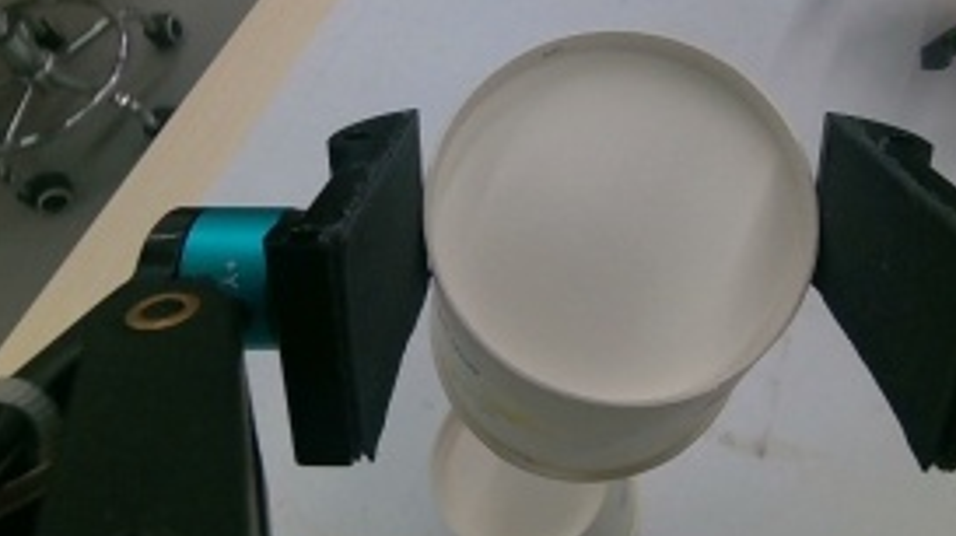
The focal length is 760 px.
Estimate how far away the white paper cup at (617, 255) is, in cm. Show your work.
Physical size ≈ 4.7 cm
Edge pixels: (432, 255), (814, 255)
Size in pixels = 814 - 432 = 382 px
Depth = focal length * physical size / size in pixels = 760 * 4.7 / 382 = 9.4 cm
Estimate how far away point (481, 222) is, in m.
0.094
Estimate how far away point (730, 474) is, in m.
0.377
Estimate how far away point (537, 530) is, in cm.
22.1
